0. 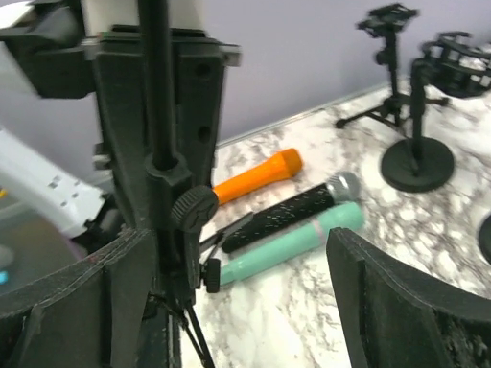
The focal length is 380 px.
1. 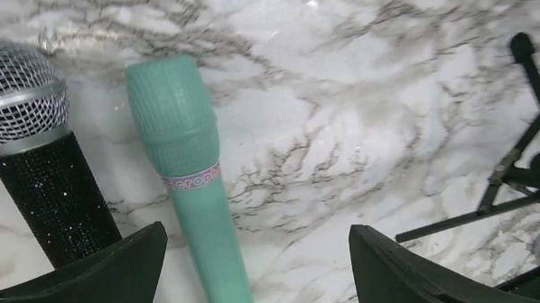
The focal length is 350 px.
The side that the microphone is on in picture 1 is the left.
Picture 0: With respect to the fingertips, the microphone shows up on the right side of the frame.
